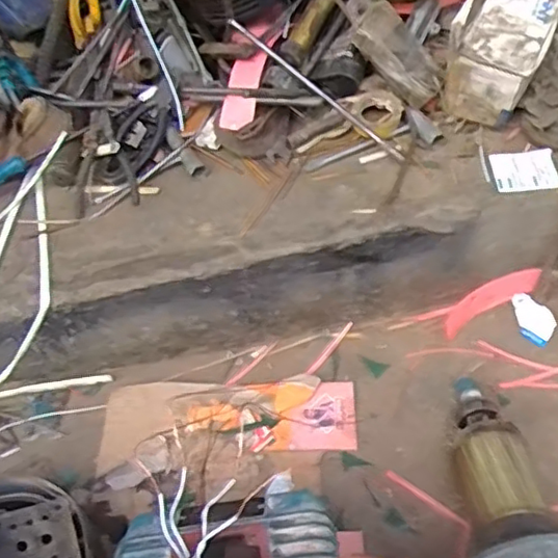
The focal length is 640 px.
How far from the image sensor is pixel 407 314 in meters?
0.888

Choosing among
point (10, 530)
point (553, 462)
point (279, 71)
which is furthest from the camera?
point (279, 71)

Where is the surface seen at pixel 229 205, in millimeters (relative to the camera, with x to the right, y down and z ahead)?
(-62, -91, 804)

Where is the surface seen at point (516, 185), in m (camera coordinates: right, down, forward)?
(0.288, -0.112, 0.775)

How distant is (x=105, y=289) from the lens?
75.9 cm

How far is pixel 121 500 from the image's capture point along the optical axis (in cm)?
76.3

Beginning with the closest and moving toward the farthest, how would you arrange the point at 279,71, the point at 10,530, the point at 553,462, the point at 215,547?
the point at 215,547, the point at 10,530, the point at 553,462, the point at 279,71

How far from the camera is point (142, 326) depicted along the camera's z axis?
828 millimetres

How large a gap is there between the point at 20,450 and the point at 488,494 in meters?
0.586

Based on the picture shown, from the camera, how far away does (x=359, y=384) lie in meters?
0.841

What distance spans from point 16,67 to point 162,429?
53.5cm

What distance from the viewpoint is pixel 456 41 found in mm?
794

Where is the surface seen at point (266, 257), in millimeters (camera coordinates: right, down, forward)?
(-14, -25, 763)

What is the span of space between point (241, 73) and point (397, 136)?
8.52 inches

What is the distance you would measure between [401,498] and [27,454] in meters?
0.481

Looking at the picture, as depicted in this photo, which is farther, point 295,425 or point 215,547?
point 295,425

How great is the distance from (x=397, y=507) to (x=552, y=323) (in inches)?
13.45

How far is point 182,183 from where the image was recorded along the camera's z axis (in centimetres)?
82.7

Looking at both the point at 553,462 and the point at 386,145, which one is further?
the point at 386,145

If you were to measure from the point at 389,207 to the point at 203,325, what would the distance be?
28.3cm

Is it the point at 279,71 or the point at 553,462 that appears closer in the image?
the point at 553,462

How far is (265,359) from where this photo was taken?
2.890ft

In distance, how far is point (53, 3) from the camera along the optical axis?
0.997 m
